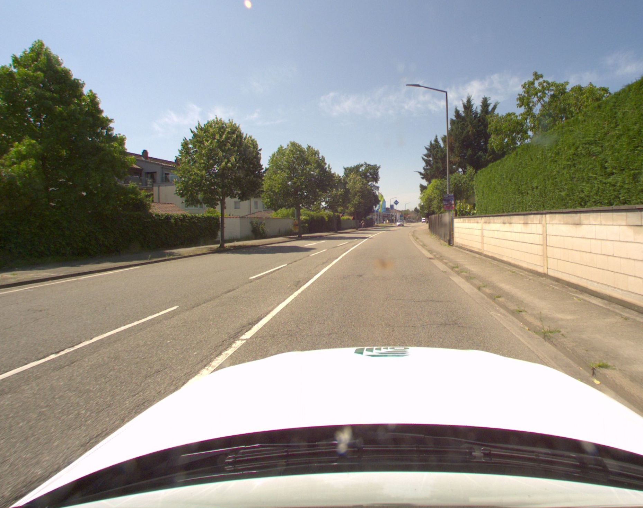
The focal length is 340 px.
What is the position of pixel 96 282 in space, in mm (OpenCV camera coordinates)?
(-5786, 680, 10173)

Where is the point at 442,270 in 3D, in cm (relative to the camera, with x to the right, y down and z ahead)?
(375, 50, 993)

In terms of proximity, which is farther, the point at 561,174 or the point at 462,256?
the point at 462,256

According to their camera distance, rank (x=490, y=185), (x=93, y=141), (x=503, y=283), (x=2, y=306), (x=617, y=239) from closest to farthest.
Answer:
(x=617, y=239), (x=503, y=283), (x=2, y=306), (x=490, y=185), (x=93, y=141)

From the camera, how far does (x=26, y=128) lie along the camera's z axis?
16738mm

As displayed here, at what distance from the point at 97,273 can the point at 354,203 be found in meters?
43.2

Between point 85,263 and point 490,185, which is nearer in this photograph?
point 490,185

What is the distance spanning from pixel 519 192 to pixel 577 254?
15.8 ft

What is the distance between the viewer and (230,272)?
35.9 ft

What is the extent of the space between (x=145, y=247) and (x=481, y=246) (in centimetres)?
1737

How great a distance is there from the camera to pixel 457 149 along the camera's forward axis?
32.4 m

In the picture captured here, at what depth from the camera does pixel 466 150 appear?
113 ft

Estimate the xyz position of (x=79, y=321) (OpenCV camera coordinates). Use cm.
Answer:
(-367, 99, 610)

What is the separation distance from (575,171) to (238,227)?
25.4 meters

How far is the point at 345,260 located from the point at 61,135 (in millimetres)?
13193

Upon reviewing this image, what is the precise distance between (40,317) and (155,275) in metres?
4.55

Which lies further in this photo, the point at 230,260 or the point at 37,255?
the point at 37,255

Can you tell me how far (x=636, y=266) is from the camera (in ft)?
14.0

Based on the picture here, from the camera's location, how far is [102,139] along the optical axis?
17.3 m

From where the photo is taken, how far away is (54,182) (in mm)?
16625

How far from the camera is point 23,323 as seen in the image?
6299 millimetres

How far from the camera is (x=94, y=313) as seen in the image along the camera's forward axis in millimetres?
6599

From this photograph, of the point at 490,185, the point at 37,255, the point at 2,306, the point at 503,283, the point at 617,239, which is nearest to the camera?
the point at 617,239
